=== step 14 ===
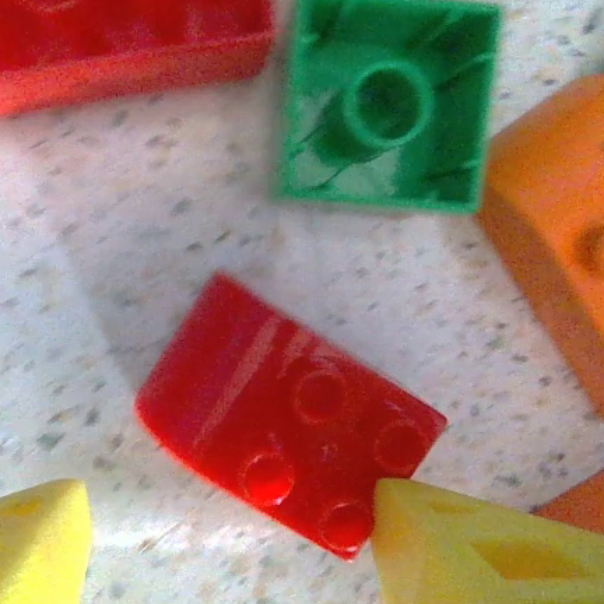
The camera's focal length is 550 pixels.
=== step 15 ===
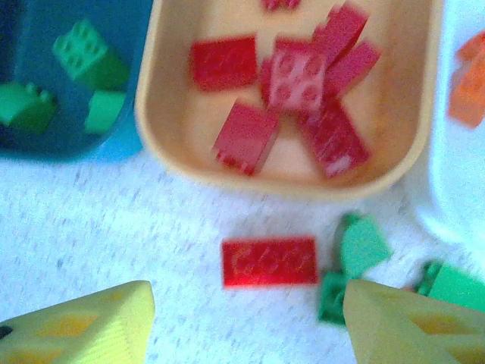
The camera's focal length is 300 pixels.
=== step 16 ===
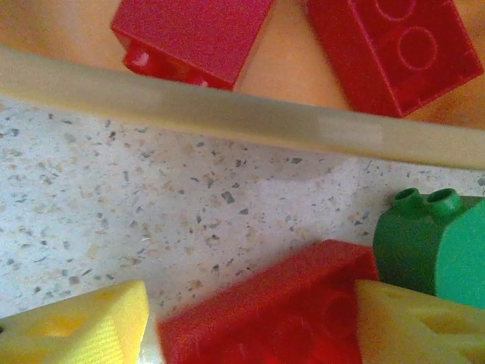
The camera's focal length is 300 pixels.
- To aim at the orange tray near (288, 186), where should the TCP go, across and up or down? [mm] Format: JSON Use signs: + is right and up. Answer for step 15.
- {"right_mm": 22, "up_mm": 2}
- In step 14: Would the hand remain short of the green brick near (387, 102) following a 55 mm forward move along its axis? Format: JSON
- {"estimate": false}
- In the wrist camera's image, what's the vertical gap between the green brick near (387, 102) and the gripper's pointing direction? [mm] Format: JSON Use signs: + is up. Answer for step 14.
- {"up_mm": 62}
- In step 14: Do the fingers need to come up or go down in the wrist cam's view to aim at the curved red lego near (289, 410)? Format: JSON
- {"estimate": "up"}
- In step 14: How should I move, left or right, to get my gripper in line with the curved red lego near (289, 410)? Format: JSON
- {"estimate": "right"}
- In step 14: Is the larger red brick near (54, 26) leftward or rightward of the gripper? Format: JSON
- {"estimate": "left"}
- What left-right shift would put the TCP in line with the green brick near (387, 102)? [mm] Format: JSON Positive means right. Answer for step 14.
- {"right_mm": 26}
